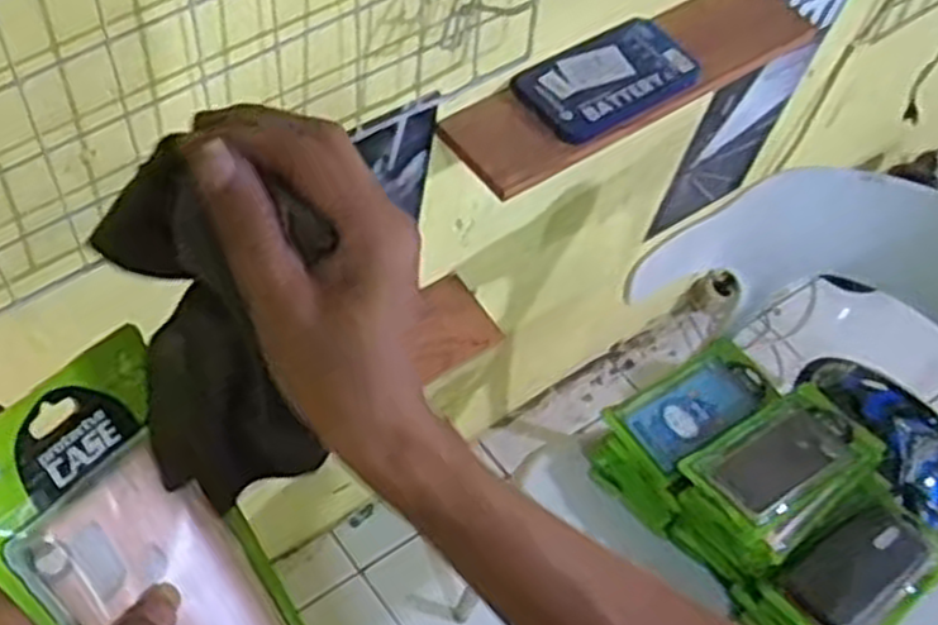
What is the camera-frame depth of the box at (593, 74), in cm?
91.2
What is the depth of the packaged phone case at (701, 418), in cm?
113.8
